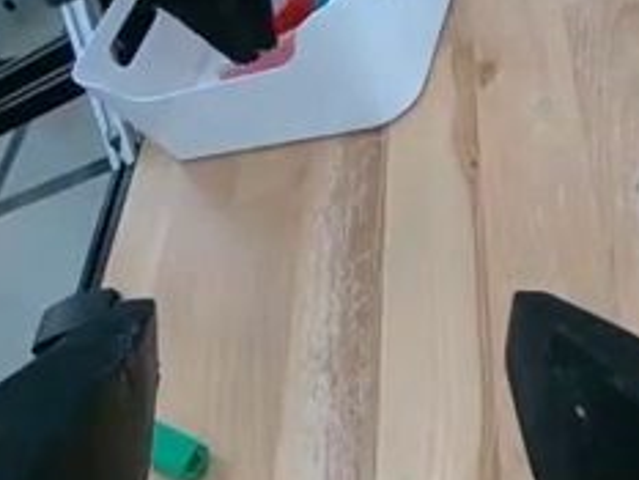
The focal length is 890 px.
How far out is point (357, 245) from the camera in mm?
416

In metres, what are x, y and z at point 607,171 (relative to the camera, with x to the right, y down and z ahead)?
(0.114, -0.028, 0.363)

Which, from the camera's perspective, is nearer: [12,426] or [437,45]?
[12,426]

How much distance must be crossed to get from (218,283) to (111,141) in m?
0.18

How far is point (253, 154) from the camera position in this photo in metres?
0.51

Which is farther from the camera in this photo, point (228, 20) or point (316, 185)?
point (316, 185)

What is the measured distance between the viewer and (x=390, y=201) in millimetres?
420

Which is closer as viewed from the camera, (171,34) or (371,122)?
(371,122)

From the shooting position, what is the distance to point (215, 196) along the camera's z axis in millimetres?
503

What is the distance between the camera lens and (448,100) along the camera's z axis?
0.44 meters

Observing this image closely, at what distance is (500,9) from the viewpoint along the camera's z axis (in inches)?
18.19

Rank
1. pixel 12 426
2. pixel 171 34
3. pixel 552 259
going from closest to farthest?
1. pixel 12 426
2. pixel 552 259
3. pixel 171 34

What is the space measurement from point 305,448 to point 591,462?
282mm

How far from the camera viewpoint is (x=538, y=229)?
364mm

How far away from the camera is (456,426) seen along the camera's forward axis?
332mm

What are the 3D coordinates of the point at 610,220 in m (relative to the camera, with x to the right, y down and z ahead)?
(0.110, -0.008, 0.349)

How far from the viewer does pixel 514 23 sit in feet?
1.47

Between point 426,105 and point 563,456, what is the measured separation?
36.5 centimetres

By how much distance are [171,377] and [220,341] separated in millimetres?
31

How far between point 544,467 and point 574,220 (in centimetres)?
27.1

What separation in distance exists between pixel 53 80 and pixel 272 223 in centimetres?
32.2

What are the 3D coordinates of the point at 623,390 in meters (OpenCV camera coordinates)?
(0.027, 0.013, 0.082)

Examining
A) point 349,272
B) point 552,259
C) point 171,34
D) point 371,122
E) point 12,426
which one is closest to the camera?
point 12,426
